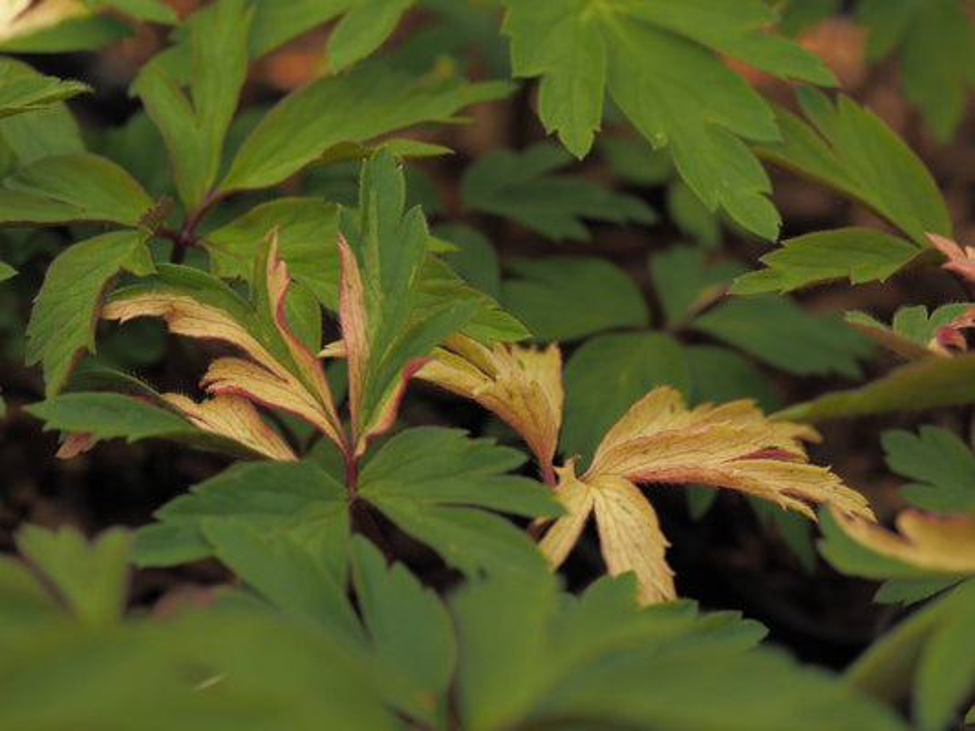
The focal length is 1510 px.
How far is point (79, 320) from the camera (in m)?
0.178
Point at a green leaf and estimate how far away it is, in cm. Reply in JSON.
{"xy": [388, 295], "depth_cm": 16.8}
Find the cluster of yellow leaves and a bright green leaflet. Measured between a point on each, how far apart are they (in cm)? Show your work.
Cluster of yellow leaves: at (639, 454), depth: about 17.4 cm
Bright green leaflet: at (344, 119), depth: about 20.4 cm
Difference in the image plane: about 5.7 cm
Depth difference = 20.4 - 17.4 = 3.0 cm
Distance = sqrt(difference in the image plane^2 + depth difference^2) = sqrt(5.7^2 + 3.0^2) = 6.4 cm
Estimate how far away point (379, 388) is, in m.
0.167
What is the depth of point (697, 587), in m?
0.248
